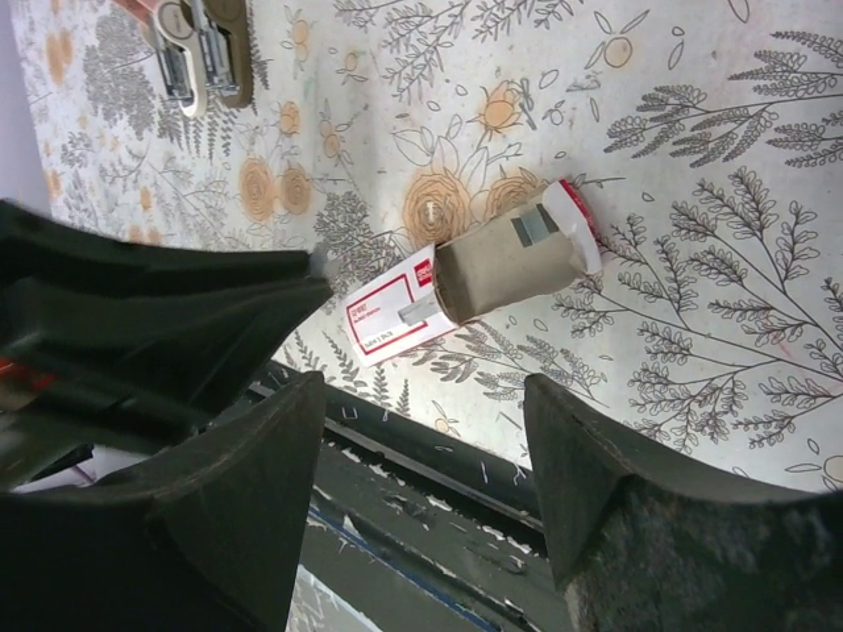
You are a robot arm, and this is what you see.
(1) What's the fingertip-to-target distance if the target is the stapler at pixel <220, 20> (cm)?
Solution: 25.5 cm.
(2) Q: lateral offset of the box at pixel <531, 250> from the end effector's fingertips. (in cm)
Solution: Right by 4.1 cm.
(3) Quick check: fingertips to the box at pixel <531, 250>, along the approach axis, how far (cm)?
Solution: 6.6 cm.
